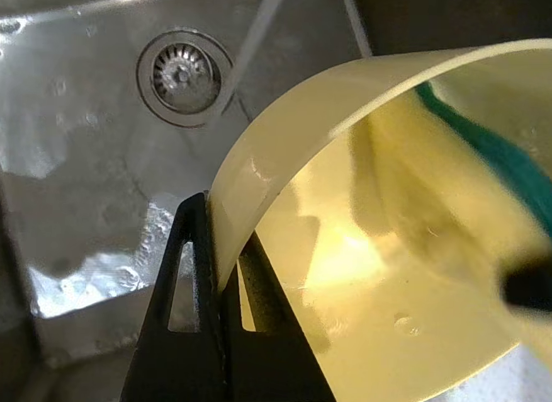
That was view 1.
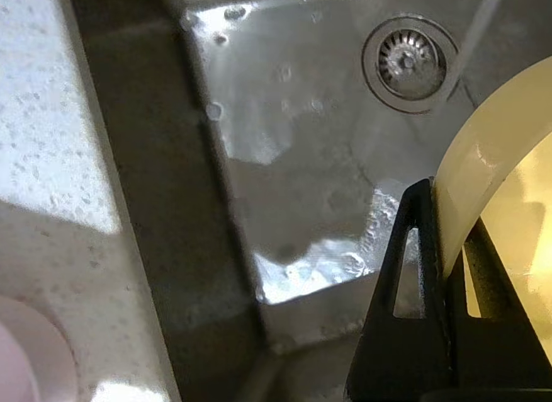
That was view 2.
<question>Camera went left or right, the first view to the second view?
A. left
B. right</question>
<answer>A</answer>
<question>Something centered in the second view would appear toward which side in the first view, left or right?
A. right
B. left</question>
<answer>B</answer>
